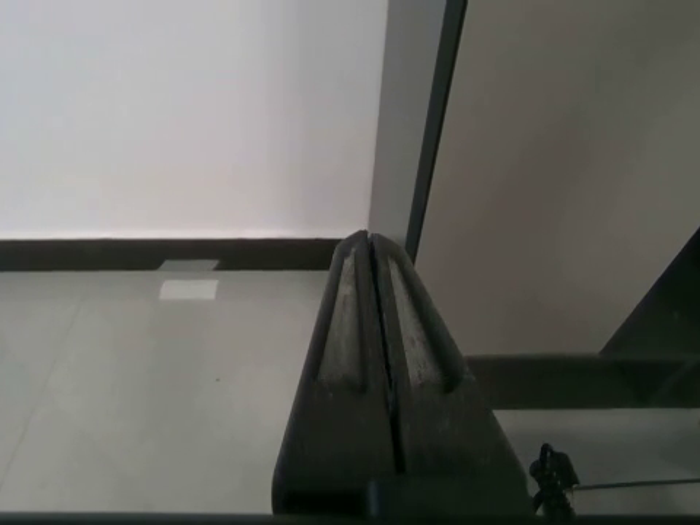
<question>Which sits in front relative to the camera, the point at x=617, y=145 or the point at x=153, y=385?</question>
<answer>The nearer one is the point at x=617, y=145.</answer>
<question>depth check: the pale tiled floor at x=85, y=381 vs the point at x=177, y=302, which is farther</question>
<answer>I'd go with the point at x=177, y=302.</answer>
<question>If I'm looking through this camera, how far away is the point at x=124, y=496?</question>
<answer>About 61.1 cm.</answer>
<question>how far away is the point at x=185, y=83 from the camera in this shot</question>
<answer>I'd say 61.3 cm.</answer>
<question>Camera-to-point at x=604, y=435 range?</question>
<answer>Roughly 73.2 cm.</answer>
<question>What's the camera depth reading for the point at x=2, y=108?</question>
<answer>The point at x=2, y=108 sits about 61.3 cm away.</answer>
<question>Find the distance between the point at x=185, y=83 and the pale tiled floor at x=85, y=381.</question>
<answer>~47.5 cm</answer>
